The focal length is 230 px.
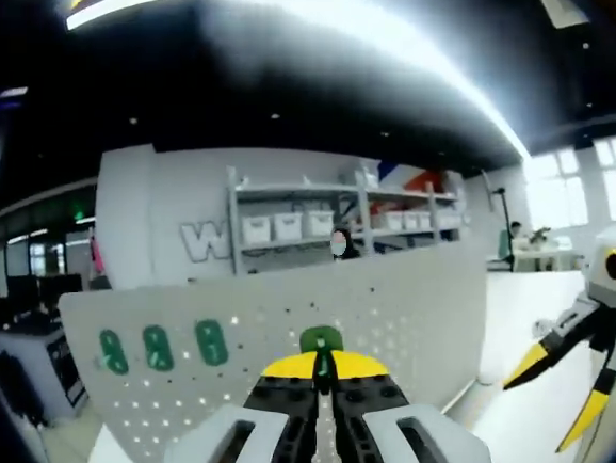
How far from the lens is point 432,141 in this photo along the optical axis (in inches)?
118.73

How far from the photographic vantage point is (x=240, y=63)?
1.437m

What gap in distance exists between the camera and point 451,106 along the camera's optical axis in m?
2.125

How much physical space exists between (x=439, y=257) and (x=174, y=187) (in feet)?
9.261

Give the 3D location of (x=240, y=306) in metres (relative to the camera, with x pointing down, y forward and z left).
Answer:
(0.066, 0.187, 0.061)

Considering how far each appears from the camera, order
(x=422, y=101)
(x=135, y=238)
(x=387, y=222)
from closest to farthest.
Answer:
1. (x=135, y=238)
2. (x=422, y=101)
3. (x=387, y=222)

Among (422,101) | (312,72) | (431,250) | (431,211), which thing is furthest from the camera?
(431,211)

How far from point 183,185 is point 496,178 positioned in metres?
6.006

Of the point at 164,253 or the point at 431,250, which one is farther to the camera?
the point at 164,253

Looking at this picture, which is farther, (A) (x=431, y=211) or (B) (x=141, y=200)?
(A) (x=431, y=211)

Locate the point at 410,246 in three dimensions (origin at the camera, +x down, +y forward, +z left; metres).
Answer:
(0.257, 3.705, -1.813)

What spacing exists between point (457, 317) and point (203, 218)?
2.660 meters

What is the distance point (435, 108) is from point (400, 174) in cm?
171.7

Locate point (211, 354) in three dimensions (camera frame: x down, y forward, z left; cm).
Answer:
(10.9, 16.8, 8.9)

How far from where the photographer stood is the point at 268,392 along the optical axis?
0.208ft

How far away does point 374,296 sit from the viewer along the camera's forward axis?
9.82 inches

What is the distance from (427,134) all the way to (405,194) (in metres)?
1.035

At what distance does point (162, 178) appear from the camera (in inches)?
91.31

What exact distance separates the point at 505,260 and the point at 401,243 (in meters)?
2.206

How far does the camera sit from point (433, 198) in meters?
3.166

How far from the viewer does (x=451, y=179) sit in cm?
414.0

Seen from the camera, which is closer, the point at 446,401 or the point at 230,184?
the point at 446,401

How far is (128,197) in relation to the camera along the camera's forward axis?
194.8 cm
